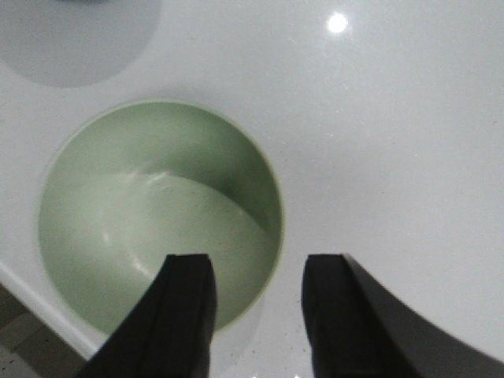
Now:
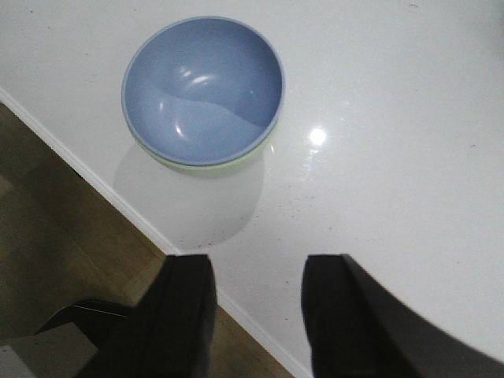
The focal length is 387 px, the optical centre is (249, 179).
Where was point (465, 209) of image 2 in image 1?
out of view
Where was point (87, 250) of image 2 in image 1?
hidden
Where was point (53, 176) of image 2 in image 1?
hidden
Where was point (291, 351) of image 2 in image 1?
out of view
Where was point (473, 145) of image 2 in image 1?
out of view
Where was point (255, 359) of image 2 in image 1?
hidden
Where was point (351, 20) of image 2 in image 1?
out of view
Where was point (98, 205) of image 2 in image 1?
hidden
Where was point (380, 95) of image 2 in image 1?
[433, 133]
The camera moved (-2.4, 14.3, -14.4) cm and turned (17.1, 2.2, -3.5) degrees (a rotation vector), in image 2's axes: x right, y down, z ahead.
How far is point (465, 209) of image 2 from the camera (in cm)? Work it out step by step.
In image 1: out of view, so can't triangulate
Depth by eye ~ 35.2 cm
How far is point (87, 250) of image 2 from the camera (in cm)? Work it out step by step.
In image 1: hidden, so can't triangulate
Depth by eye ~ 108.2 cm
